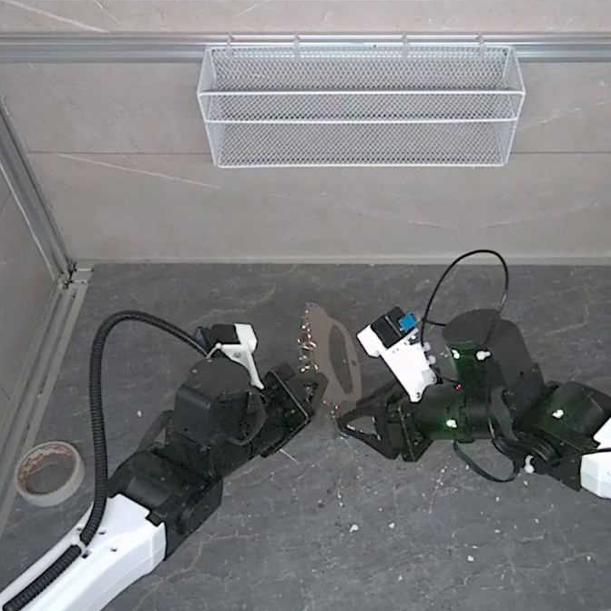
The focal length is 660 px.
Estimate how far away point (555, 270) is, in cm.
122.4
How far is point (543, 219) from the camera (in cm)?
119.5
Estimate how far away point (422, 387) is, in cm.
67.8
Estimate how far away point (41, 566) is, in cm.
49.1
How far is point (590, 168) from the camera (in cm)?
110.1
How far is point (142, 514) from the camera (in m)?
0.544
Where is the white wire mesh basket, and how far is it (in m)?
(428, 113), 0.897 m
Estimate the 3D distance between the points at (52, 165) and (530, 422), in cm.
90.8
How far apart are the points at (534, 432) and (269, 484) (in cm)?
49.4
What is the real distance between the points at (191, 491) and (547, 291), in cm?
81.3
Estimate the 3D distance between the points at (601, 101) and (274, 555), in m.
0.820
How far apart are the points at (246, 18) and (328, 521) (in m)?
0.701
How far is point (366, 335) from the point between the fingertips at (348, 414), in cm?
11.5
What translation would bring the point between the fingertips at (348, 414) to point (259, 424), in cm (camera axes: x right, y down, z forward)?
-8.2, -0.8, -12.5
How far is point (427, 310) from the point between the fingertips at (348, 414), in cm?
17.1
